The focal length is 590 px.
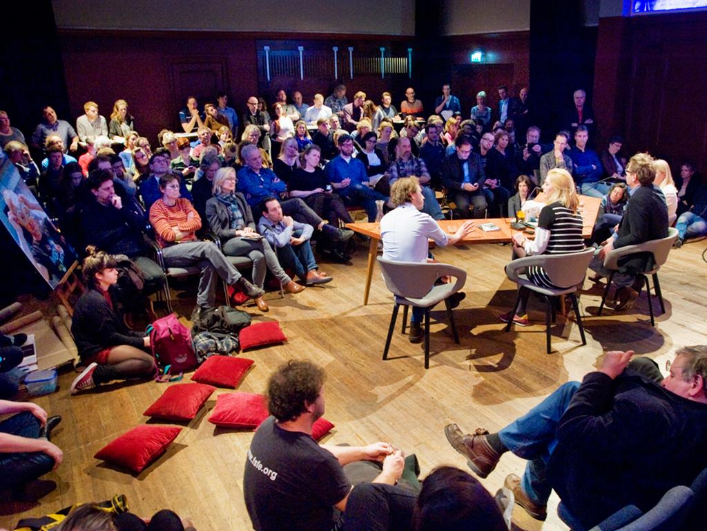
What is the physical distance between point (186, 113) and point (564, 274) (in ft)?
29.3

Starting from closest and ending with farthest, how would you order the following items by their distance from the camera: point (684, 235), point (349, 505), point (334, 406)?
point (349, 505) < point (334, 406) < point (684, 235)

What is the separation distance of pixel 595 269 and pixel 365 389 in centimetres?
239

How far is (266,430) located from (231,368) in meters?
2.06

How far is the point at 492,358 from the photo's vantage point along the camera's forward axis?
434cm

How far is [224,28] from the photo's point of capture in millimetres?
11406

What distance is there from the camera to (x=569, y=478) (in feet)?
7.52

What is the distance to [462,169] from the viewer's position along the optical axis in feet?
24.3

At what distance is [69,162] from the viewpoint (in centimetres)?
680

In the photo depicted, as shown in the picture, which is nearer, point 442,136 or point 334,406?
point 334,406

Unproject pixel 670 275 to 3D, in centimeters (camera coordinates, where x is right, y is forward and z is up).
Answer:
(317, 587, -10)

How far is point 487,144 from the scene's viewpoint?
301 inches

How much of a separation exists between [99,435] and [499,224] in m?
3.53

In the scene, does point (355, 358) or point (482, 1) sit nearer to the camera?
point (355, 358)

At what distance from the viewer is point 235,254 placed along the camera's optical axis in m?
5.48

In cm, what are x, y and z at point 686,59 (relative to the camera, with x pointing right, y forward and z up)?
(460, 809, 285)

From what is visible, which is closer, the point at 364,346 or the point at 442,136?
the point at 364,346

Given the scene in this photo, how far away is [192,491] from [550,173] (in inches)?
123

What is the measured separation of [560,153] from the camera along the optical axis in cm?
717

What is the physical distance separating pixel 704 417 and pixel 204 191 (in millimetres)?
4921

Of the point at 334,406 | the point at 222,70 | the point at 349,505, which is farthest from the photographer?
the point at 222,70

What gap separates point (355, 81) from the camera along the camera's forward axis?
13242mm

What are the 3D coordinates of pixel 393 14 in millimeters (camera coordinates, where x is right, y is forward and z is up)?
(906, 13125, 5613)
